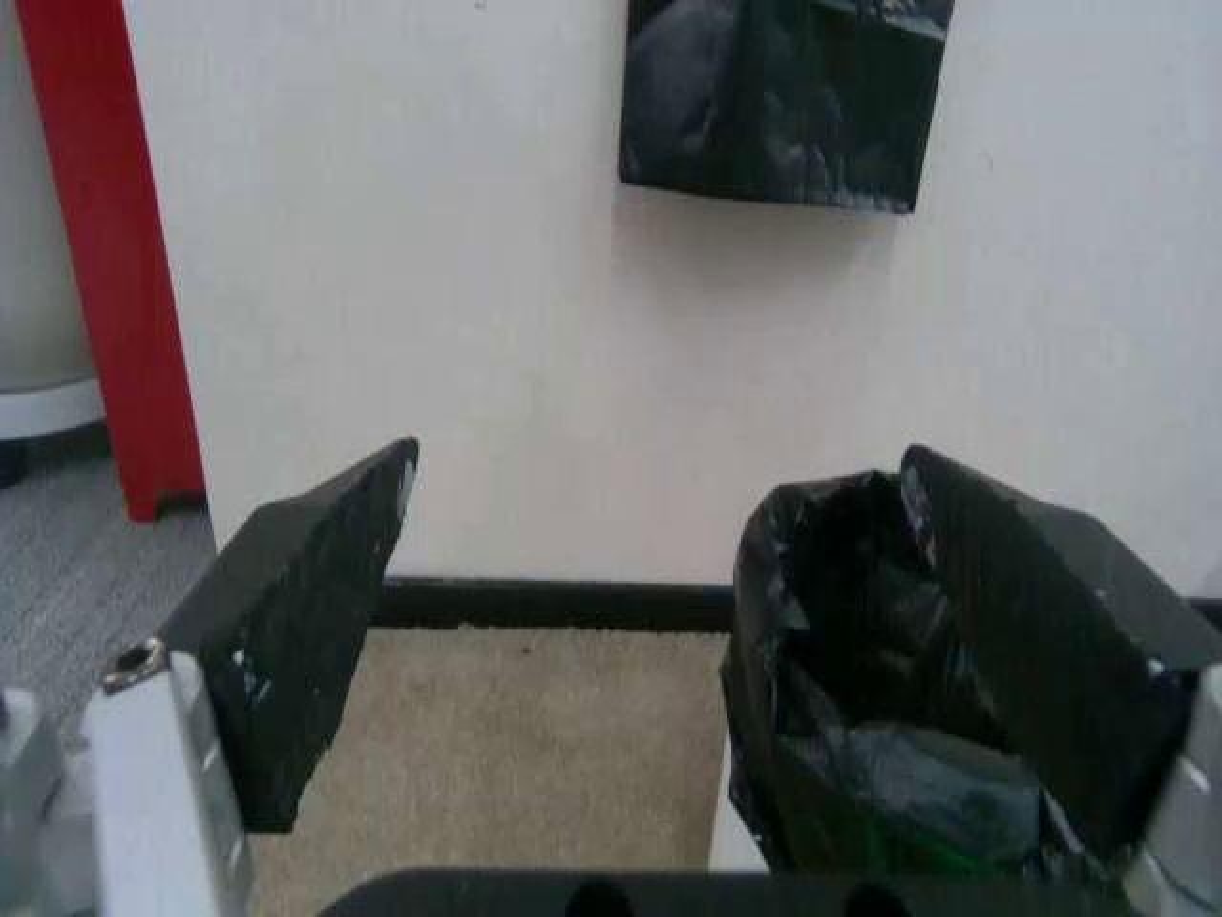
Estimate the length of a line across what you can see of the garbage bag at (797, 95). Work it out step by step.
Real span ≈ 27.4 cm
Edge pixels: (625, 82), (932, 106)
Span in pixels = √((932 − 625)² + (106 − 82)²) = 308 px
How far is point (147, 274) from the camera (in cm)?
68.4
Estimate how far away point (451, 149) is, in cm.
54.5
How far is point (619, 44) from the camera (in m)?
0.529
